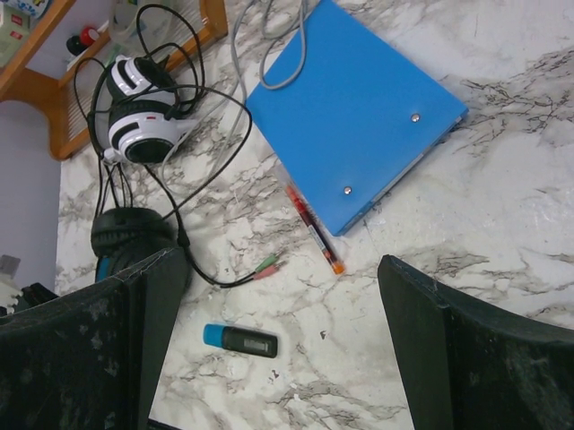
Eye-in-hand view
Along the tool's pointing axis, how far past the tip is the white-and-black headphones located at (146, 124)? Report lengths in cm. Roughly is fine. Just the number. 30
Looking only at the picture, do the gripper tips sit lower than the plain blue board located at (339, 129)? Yes.
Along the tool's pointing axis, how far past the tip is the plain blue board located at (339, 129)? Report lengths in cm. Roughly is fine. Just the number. 22
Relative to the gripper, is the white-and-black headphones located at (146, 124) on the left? Yes.
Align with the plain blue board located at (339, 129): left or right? right
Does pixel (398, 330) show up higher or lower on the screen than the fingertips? Lower.
